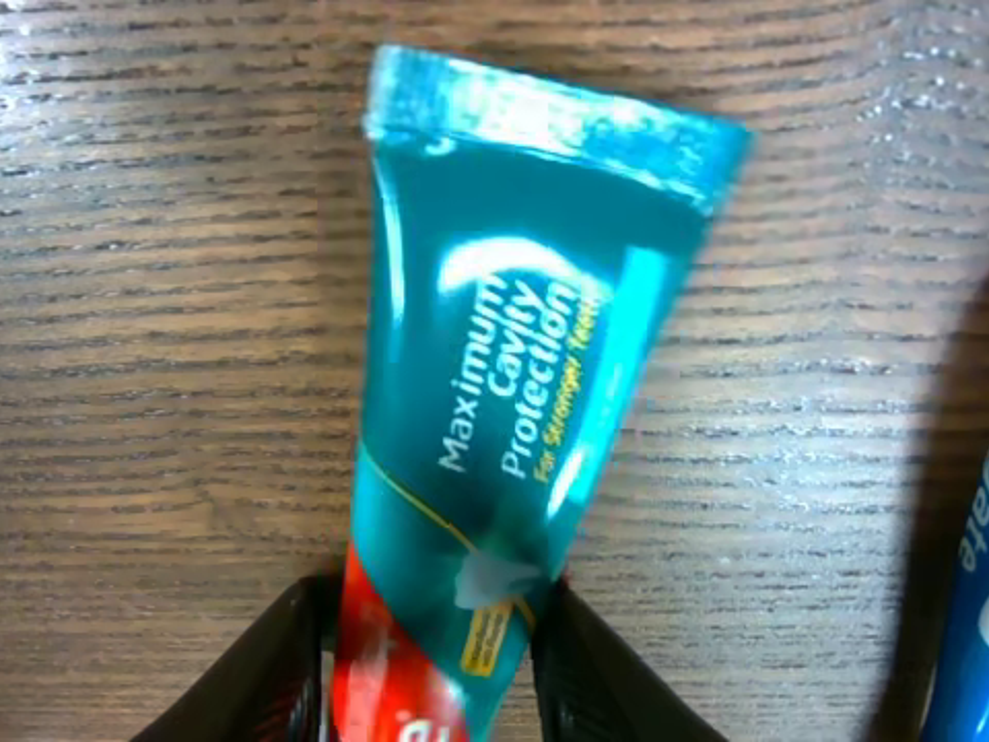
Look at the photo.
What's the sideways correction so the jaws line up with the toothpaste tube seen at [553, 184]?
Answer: 1.0 centimeters to the right
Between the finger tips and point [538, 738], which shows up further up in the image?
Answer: the finger tips
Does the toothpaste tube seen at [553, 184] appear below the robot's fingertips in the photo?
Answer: no
